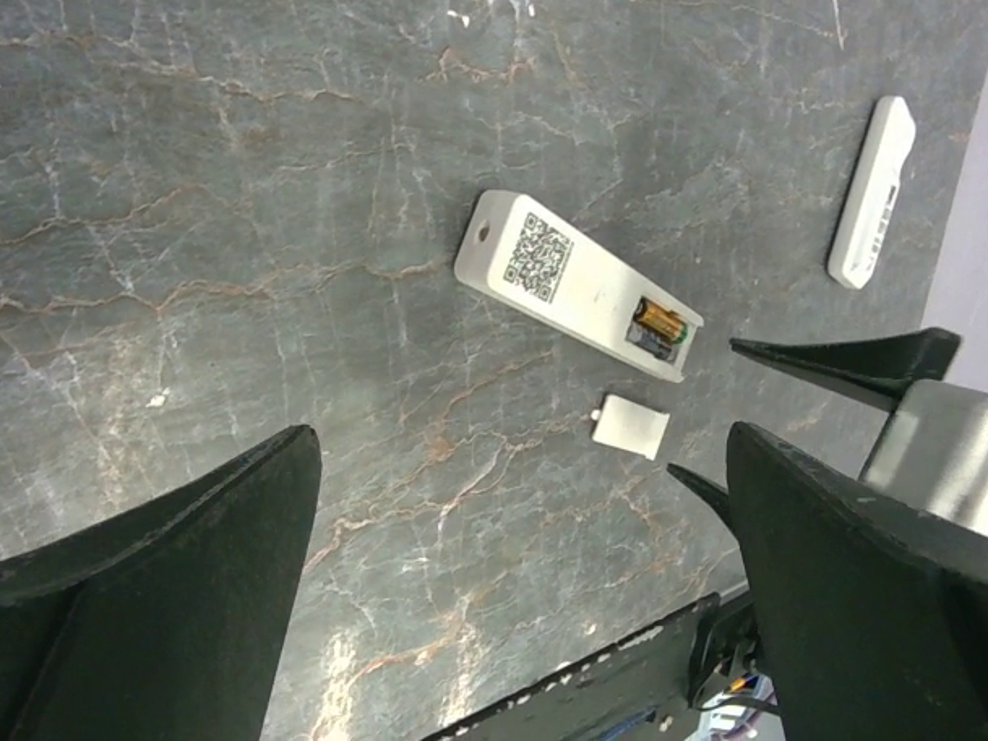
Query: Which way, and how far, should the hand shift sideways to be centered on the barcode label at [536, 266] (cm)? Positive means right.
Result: 0.5
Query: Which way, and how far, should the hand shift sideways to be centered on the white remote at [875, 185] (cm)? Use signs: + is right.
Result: 24.2
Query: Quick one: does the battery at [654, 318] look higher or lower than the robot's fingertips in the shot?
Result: higher
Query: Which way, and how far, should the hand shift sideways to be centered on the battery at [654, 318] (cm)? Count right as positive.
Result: 5.9
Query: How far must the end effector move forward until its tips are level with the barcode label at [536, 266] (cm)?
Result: 10.3
